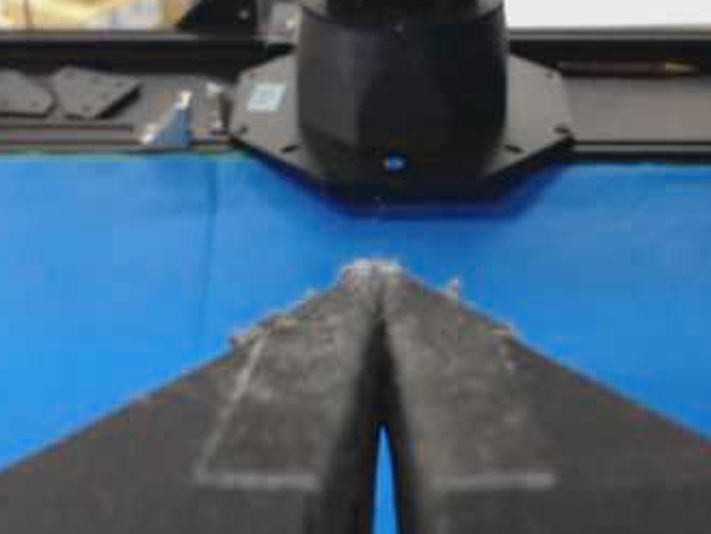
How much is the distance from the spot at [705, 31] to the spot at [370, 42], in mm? 300 millimeters
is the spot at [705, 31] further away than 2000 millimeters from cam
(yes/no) no
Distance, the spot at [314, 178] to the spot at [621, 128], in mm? 207 millimeters
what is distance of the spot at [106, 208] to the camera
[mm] 756 millimeters
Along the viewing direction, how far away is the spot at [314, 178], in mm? 756 millimeters
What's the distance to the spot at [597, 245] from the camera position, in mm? 720 millimeters
